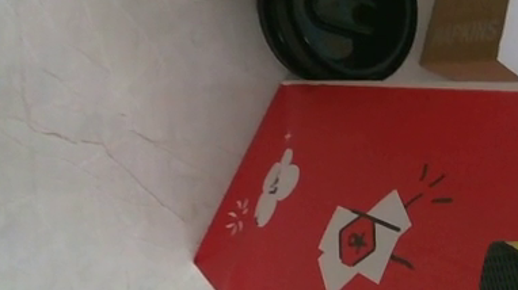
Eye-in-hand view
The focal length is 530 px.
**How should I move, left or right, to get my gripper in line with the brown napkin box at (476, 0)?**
Right

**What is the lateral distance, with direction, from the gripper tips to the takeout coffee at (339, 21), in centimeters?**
6.7 centimeters right

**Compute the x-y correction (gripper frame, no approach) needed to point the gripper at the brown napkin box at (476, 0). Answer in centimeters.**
15.1 centimeters right, then 2.6 centimeters down

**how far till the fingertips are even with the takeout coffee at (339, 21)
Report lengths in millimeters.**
203 millimeters

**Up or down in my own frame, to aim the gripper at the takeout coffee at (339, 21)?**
Down

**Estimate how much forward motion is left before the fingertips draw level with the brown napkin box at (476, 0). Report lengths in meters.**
0.225 meters

